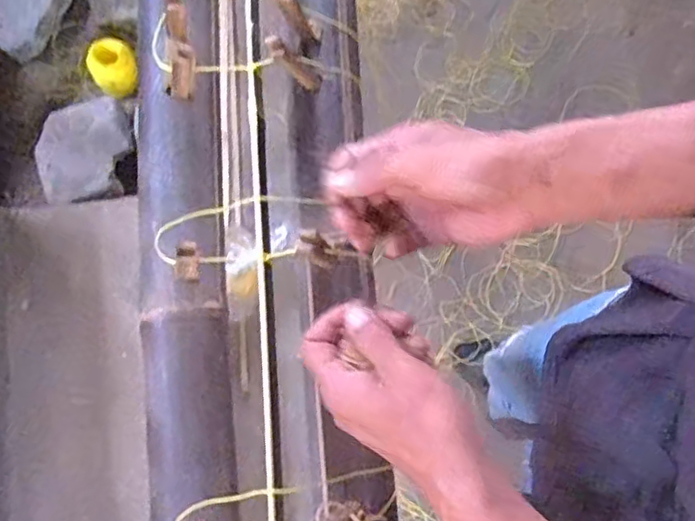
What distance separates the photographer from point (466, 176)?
0.346 meters

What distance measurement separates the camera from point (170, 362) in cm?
44.4

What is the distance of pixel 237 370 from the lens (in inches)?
18.49

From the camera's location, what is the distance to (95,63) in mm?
1400

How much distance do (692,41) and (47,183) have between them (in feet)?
4.992

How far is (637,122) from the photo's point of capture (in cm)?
34.4

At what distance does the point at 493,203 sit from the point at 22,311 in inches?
40.14

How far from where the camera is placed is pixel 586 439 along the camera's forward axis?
0.415 meters

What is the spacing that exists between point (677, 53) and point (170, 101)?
4.909 feet

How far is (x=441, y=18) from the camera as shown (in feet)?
4.890

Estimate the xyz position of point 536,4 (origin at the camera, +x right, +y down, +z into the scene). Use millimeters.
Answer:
(445, -596, 1553)

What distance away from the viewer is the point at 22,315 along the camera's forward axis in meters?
1.133

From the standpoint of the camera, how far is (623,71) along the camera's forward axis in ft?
5.233

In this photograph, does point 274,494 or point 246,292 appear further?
point 246,292

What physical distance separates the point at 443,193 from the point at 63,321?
39.29 inches

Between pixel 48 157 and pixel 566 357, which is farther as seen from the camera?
pixel 48 157

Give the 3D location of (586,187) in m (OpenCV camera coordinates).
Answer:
(0.129, -0.039, 0.348)

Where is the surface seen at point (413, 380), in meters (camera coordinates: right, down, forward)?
(0.036, 0.066, 0.346)

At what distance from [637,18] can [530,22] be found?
27.6 centimetres

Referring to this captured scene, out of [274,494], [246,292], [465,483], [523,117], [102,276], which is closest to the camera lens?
[465,483]

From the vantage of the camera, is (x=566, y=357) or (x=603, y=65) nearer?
(x=566, y=357)

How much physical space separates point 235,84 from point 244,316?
17.4 centimetres

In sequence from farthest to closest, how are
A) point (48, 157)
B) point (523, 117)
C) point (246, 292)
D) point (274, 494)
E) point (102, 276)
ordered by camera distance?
point (523, 117)
point (48, 157)
point (102, 276)
point (246, 292)
point (274, 494)
